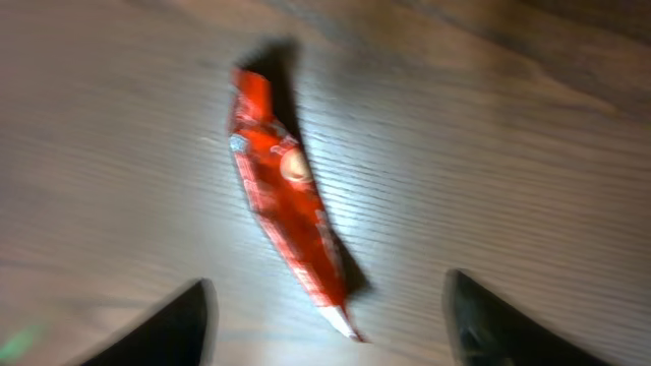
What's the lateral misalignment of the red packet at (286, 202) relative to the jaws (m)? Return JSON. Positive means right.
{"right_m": -0.017}

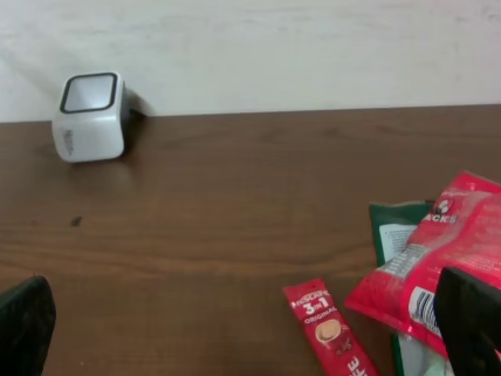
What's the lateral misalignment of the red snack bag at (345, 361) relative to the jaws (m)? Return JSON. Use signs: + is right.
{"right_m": 0.069}

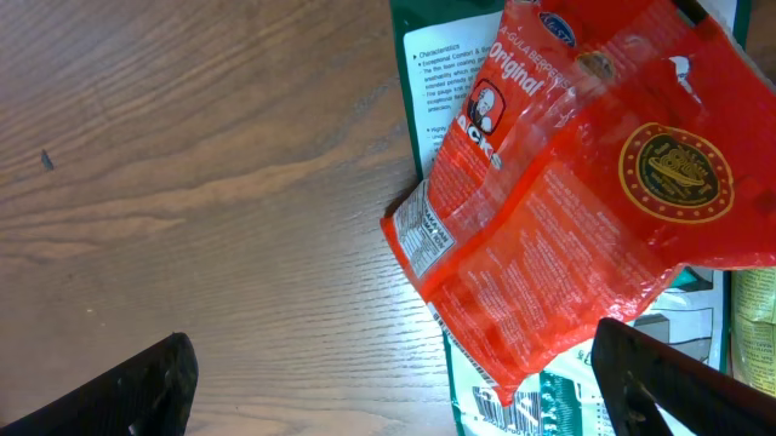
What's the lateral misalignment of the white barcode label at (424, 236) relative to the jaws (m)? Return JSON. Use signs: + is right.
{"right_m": 0.017}

